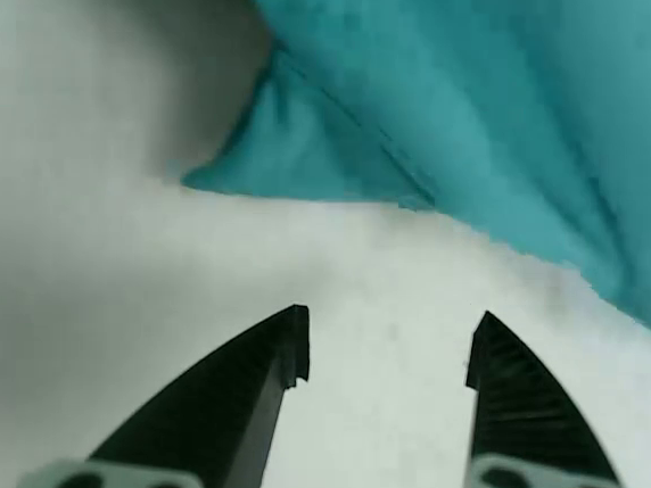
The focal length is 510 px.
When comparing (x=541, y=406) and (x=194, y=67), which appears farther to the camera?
(x=194, y=67)

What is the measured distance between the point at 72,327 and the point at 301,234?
3.11 inches

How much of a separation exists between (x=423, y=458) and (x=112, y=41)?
16.6 centimetres

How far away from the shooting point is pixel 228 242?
164 millimetres

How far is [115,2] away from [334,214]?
8.8cm

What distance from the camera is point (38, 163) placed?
15.8cm

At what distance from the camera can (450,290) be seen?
167 millimetres

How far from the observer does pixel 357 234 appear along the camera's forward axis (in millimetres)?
164

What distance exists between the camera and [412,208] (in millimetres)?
161

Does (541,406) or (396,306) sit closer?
(541,406)

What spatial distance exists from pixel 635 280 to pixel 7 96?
19.9 centimetres

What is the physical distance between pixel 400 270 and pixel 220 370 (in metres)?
0.077

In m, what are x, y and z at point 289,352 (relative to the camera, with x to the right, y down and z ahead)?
(-0.008, 0.026, 0.121)

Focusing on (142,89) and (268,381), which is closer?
(268,381)

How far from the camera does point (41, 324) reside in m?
0.167

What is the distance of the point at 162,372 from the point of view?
170mm

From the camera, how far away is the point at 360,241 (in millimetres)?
165

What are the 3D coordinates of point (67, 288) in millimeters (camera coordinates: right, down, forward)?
(-81, 14, 164)

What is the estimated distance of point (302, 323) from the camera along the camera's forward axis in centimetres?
12.9

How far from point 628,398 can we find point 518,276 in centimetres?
5.8

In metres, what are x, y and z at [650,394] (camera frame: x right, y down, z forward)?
(0.111, 0.051, 0.172)
